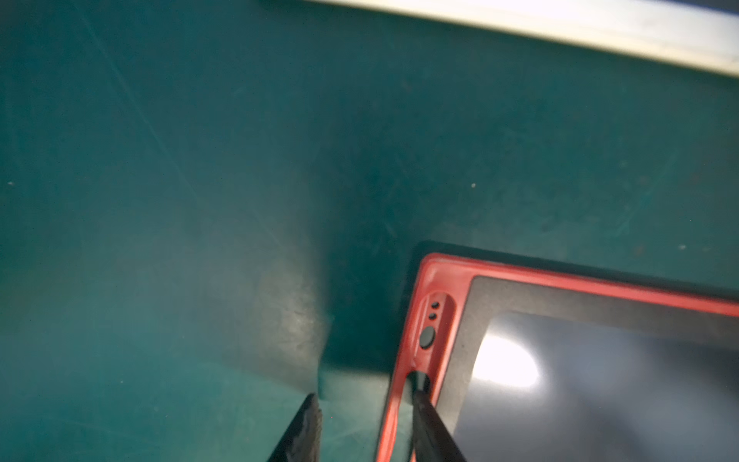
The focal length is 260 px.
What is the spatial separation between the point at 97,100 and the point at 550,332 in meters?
0.15

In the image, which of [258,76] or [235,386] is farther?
[235,386]

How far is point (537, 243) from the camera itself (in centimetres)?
7.6

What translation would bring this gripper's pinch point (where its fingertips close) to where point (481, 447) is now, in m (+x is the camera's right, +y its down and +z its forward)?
(0.045, 0.022, 0.004)

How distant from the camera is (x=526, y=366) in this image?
0.09m

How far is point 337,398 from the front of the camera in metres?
0.10

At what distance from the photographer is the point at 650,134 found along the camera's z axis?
6.5cm

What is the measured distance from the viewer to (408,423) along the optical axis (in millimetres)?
98

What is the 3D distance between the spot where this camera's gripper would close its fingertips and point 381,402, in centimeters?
0.8

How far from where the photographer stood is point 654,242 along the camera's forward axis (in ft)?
0.24

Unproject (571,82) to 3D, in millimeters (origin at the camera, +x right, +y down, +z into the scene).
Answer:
(50, -37, 63)

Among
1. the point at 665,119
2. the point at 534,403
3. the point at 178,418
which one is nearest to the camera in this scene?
the point at 665,119

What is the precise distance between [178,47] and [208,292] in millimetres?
69

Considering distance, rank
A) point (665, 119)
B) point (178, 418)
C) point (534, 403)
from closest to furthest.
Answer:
point (665, 119) < point (534, 403) < point (178, 418)

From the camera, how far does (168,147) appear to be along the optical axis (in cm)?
7.7

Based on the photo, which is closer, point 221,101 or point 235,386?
point 221,101

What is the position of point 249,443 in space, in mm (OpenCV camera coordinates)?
(-50, 81, 113)

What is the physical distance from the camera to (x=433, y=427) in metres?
0.07

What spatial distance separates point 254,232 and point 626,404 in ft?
0.46

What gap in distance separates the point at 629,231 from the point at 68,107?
6.52 inches

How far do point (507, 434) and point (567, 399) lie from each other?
0.97 inches

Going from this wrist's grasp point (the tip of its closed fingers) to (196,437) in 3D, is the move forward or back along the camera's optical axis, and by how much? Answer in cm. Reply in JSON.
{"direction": "forward", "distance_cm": 2.0}

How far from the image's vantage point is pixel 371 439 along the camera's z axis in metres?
0.10

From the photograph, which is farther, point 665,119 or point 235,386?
point 235,386

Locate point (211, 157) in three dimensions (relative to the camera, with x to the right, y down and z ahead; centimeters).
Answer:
(-4.6, -2.5, 7.7)

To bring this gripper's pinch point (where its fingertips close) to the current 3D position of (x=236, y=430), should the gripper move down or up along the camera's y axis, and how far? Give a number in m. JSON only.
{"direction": "down", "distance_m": 0.024}
